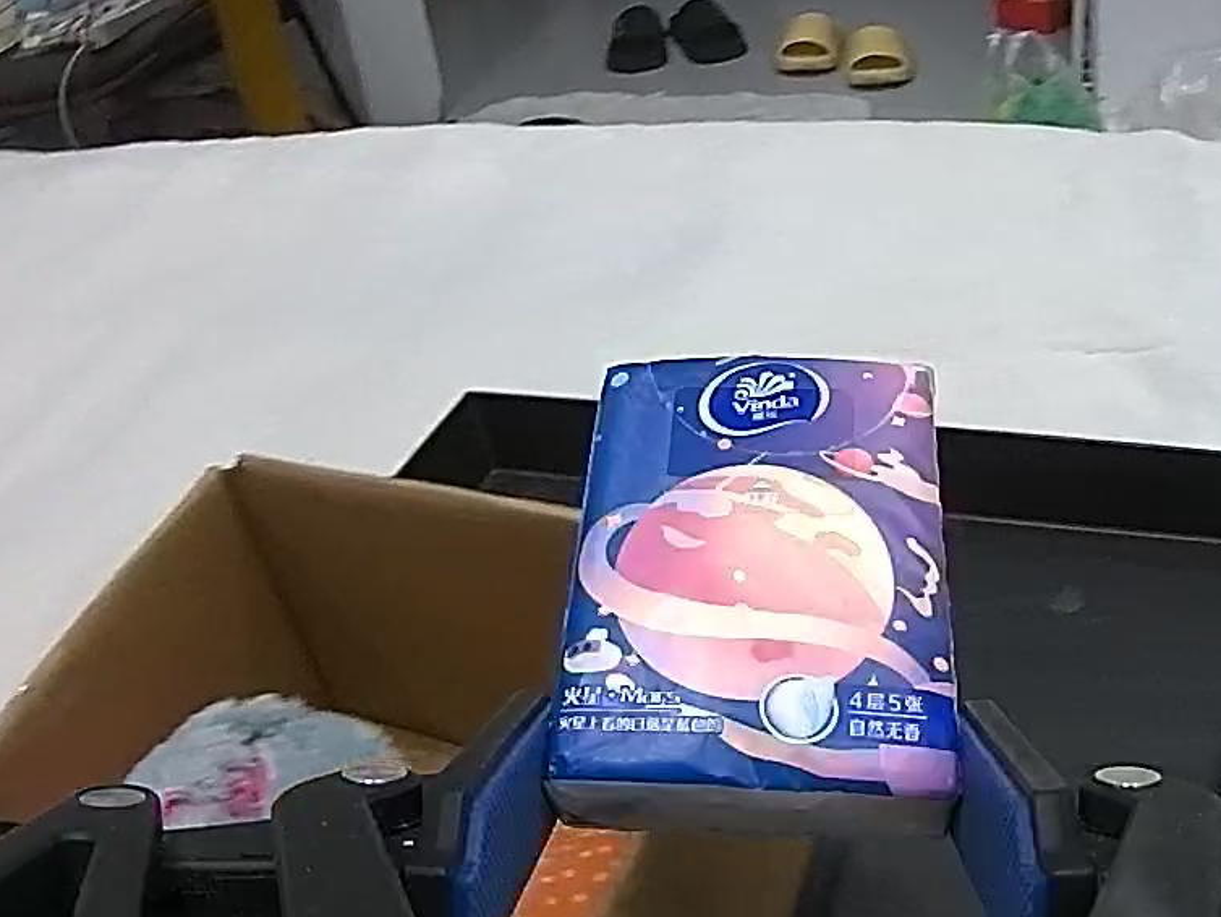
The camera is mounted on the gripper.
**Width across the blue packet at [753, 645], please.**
1.7 in

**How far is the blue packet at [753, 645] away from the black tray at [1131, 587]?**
10.0 in

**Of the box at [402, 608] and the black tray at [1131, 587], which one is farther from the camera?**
the black tray

